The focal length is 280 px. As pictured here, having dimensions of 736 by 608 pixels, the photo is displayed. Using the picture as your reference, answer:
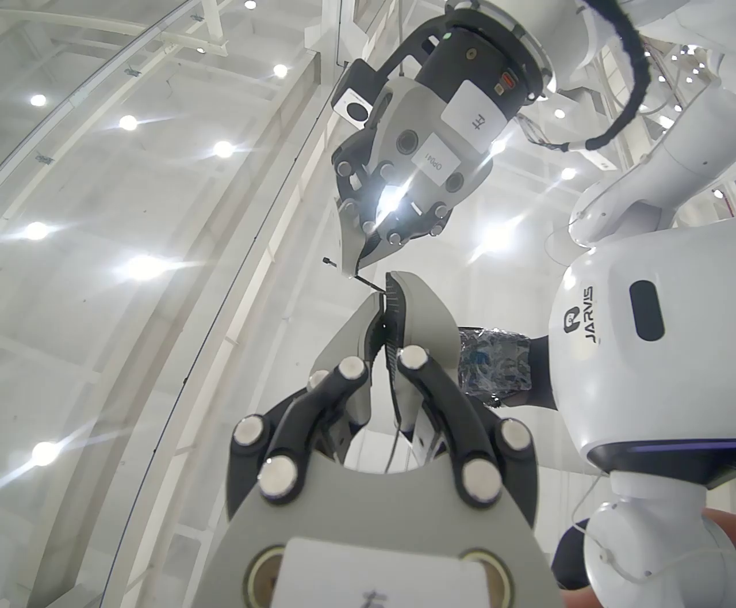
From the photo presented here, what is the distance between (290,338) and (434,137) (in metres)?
6.420

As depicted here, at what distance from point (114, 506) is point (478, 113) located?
23.629 ft

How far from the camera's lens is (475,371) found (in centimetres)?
52.0

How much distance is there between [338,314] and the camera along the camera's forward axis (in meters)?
6.125

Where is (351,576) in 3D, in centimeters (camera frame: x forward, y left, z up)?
(4.5, 0.5, -5.0)

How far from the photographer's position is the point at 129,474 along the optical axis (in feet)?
14.068

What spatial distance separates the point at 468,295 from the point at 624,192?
560.4 cm

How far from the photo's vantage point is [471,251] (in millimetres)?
5855

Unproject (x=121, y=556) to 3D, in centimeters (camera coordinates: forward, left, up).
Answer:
(366.6, 418.4, -427.8)

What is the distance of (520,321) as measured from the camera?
576.0 cm

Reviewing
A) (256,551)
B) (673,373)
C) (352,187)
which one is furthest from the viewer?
(673,373)

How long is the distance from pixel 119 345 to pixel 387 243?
21.132 ft

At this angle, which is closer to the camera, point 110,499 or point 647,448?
point 647,448

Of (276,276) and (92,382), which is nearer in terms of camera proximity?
(92,382)

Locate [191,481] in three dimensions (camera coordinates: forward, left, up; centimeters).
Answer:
(528.5, 394.9, -399.0)

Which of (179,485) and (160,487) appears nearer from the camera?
(160,487)

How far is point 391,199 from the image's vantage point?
17.0 cm

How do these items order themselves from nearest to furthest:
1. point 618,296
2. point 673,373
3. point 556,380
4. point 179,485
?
point 673,373 < point 618,296 < point 556,380 < point 179,485

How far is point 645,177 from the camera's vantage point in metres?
0.368

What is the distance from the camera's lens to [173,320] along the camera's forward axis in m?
5.293

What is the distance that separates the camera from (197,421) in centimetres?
515.3

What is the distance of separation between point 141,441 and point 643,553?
6.739 m

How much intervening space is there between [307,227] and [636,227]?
6.464 m
